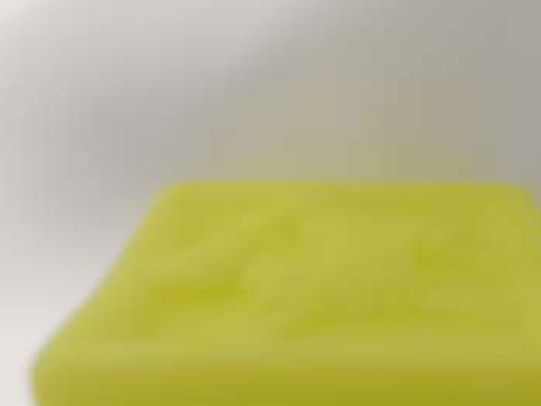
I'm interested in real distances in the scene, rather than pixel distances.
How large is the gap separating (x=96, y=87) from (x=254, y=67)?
0.090ft

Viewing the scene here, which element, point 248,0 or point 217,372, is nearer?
point 217,372

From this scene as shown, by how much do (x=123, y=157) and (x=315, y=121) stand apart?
0.03 metres

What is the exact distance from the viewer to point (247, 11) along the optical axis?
13.1 cm

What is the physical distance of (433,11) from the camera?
5.01 inches

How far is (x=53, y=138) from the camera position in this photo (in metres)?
0.14

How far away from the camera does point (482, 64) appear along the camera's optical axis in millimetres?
129

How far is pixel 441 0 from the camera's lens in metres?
0.13

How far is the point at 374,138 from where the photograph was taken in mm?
135

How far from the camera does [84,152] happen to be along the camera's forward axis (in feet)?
0.46

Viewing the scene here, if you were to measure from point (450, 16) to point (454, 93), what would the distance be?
1.3cm

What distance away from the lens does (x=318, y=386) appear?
75mm

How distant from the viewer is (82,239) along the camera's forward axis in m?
0.15

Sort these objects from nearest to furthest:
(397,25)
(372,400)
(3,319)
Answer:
(372,400), (397,25), (3,319)

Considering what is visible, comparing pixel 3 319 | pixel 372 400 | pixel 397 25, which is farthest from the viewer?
pixel 3 319

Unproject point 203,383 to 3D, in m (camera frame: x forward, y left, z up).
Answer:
(0.076, 0.006, -0.017)

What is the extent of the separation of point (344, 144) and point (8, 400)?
0.08m

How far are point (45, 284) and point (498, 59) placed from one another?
0.299 ft

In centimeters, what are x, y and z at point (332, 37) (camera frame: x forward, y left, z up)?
(13.0, -1.0, 2.8)

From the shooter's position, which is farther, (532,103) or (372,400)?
(532,103)

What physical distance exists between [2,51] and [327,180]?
0.06 m

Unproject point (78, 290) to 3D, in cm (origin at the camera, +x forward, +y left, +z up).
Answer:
(15.0, 3.5, -1.6)

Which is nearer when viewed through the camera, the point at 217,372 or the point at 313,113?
the point at 217,372
